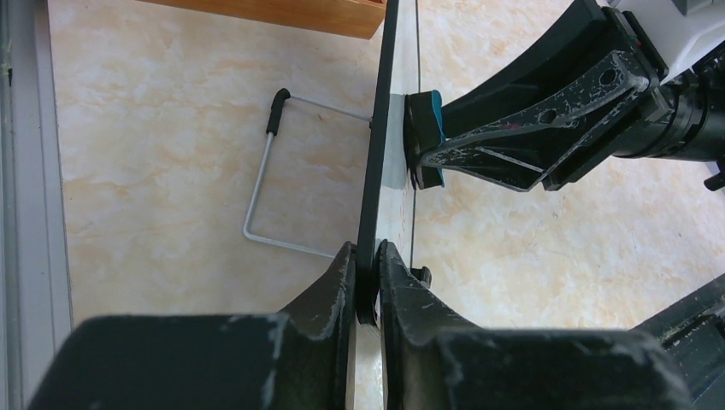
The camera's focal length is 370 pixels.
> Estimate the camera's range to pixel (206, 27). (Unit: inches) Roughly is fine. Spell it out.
Fourteen inches
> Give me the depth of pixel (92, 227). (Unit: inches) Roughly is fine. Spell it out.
Ten inches
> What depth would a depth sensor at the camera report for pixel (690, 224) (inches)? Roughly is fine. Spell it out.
Twenty-five inches
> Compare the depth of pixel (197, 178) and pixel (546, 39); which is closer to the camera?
Pixel (546, 39)
